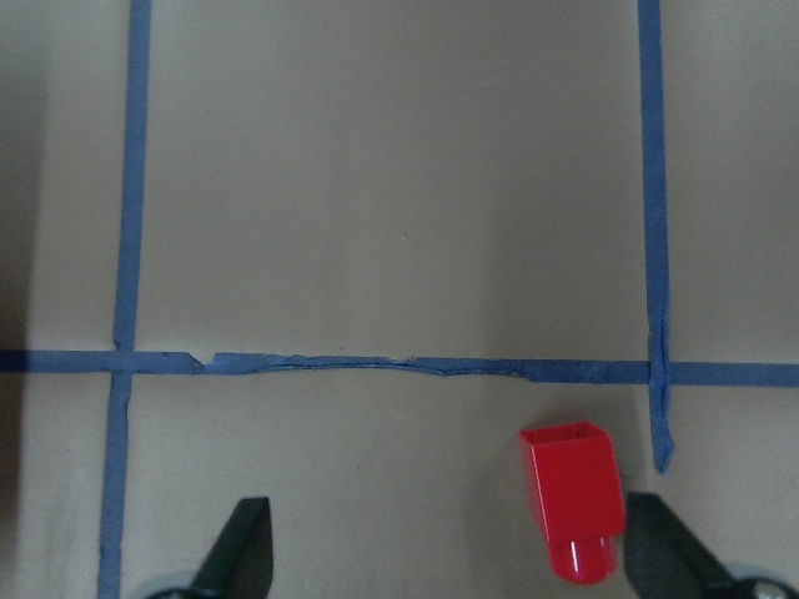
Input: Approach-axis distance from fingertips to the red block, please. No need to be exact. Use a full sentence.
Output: Counting only the direction the gripper points, the red block is ahead of the jaw tips by 6 cm.
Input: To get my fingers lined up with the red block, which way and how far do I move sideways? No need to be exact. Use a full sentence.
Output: Taken left-right from the claw, the red block is located 5 cm to the right.
